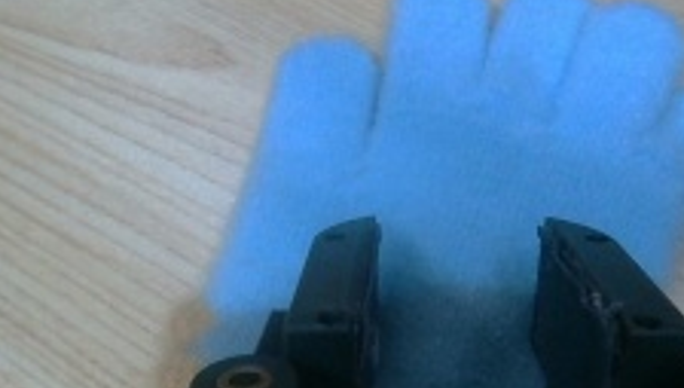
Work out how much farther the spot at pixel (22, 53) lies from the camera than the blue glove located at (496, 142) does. 4.2 centimetres
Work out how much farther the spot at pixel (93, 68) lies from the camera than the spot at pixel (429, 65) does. 2.8 centimetres
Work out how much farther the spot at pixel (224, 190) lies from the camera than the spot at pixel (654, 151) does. 2.6 centimetres
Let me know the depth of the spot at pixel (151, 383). 11.1 centimetres
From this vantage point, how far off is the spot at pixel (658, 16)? 11.6 centimetres
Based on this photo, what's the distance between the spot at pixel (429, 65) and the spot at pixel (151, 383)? 7.1 centimetres
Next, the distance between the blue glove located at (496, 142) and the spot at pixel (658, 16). 4.0 centimetres
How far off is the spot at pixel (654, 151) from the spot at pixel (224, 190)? 7.6 centimetres
